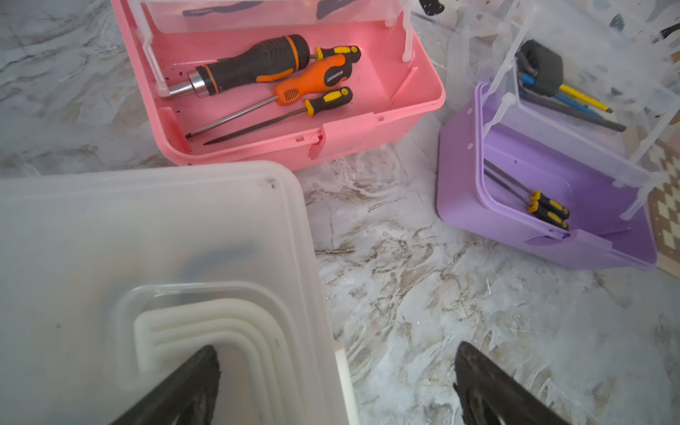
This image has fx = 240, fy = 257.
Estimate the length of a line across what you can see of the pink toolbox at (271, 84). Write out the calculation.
Actual size: about 26.8 cm
Opposite edges: (139, 84), (442, 84)
Size in pixels = 442 - 139 = 303 px
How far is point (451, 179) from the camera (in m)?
0.28
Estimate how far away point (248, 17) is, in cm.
19.3
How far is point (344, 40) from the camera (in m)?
0.30
